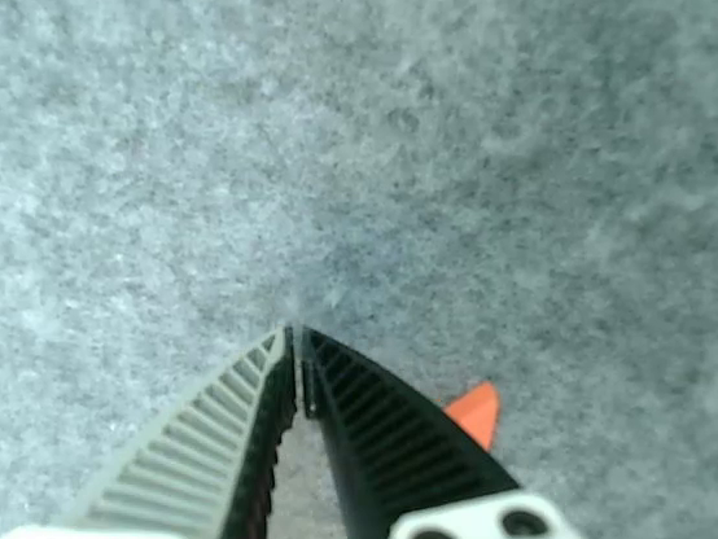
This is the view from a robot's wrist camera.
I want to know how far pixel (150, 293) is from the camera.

12.1 cm

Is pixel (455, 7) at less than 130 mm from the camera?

Yes

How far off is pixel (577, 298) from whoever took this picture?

12.4 cm

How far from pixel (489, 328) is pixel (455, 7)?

6.4 cm

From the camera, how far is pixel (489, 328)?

12.6 cm

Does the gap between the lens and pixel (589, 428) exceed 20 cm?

No

